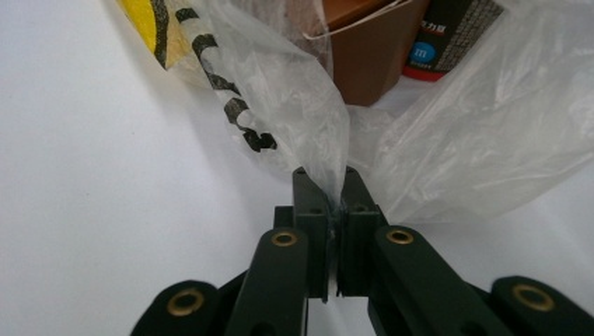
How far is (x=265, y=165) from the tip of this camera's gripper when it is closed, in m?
0.03

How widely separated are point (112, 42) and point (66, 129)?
0.167 feet

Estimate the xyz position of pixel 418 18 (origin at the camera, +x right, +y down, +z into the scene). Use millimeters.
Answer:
(42, -52, 105)

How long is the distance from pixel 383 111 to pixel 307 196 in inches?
1.94

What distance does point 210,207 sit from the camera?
0.12 m

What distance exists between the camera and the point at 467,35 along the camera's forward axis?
0.363 feet

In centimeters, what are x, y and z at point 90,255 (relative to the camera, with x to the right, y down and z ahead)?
(-7.7, 3.3, 11.3)

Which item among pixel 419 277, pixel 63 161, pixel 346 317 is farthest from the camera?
pixel 63 161

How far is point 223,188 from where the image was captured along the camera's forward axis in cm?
12.2

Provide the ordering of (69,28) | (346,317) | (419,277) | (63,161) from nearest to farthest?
(419,277), (346,317), (63,161), (69,28)

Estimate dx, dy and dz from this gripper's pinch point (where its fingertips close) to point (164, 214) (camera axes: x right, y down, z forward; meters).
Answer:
(-0.060, 0.012, 0.006)

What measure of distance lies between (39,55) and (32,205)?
3.17 inches

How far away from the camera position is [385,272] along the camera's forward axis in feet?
0.20

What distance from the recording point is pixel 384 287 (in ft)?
0.21

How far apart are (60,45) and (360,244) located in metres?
0.18

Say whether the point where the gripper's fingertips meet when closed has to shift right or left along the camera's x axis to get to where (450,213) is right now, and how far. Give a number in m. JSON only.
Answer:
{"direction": "right", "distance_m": 0.040}

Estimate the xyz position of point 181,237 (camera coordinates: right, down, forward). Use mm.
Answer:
(-44, 26, 115)

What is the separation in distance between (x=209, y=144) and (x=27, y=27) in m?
0.12

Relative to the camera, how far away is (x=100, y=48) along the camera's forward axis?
0.15 meters

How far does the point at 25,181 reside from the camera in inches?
4.96

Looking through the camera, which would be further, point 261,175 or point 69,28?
point 69,28

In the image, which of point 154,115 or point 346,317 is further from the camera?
point 154,115

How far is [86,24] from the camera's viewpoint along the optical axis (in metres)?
0.16

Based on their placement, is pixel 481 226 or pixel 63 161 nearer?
pixel 481 226

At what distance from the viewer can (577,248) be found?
0.11 metres

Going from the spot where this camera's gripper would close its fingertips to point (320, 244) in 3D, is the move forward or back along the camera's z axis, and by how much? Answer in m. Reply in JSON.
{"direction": "back", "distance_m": 0.038}

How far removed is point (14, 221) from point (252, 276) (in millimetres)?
121
